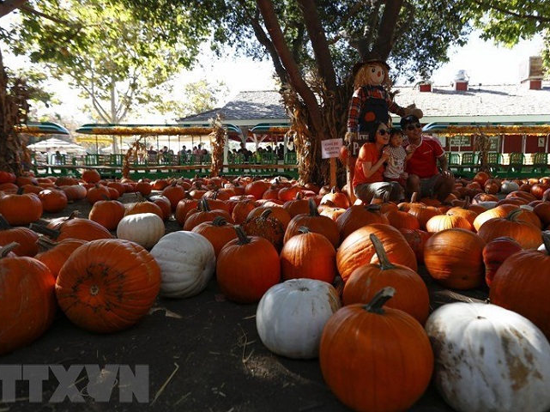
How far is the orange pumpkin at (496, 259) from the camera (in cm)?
249.4
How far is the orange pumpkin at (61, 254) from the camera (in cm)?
239.8
